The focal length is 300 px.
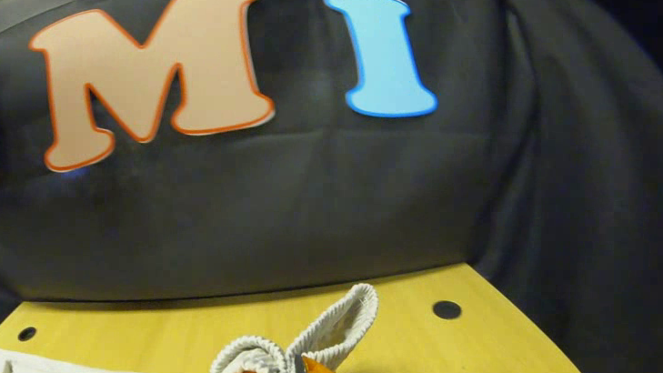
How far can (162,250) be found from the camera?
428 millimetres

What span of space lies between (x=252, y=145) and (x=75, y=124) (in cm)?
29.8

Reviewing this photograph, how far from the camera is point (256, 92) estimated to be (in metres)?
0.411

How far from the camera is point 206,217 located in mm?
439

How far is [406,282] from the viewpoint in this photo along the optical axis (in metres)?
0.531

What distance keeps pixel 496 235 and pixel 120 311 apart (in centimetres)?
83.5

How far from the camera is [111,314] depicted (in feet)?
1.268

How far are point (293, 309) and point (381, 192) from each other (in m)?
0.277

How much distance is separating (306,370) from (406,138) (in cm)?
45.2

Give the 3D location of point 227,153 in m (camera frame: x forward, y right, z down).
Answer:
(0.424, -0.153, -0.061)

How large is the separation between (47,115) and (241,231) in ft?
1.385

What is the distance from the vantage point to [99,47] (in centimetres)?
30.6

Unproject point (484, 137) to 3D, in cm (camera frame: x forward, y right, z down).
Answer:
(54.5, 31.7, -12.7)

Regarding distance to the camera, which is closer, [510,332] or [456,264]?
[510,332]

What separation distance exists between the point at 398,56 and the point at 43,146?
0.629 meters

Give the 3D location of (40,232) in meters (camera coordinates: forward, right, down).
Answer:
(0.341, -0.538, 0.062)

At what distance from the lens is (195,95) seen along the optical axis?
15.08 inches

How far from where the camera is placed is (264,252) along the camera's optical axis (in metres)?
0.474

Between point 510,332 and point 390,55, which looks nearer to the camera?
point 510,332

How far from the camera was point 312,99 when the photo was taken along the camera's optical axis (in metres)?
0.440

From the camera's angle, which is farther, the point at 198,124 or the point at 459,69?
the point at 459,69
